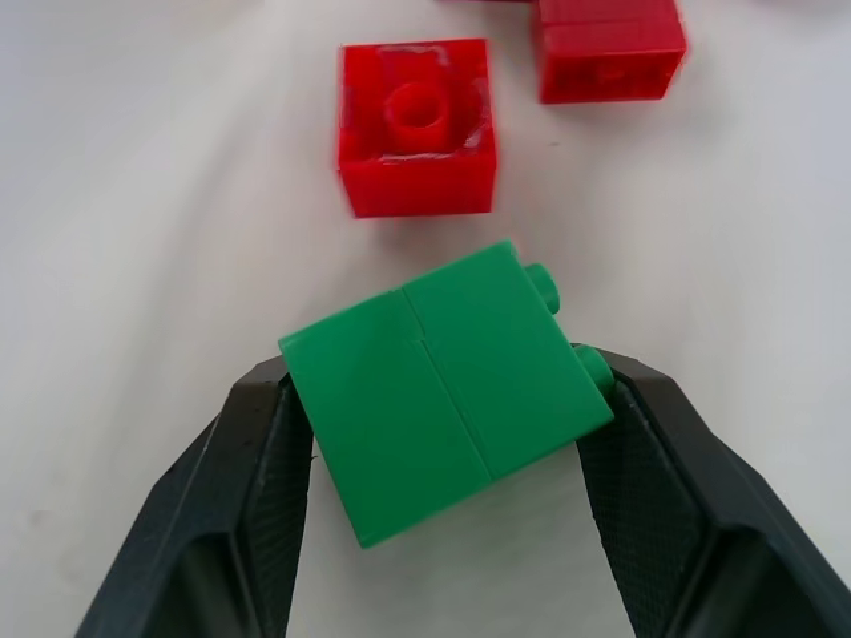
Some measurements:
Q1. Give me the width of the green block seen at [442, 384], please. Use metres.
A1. Looks like 0.040 metres.

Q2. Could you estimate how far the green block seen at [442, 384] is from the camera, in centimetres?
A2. The depth is 7.9 centimetres.

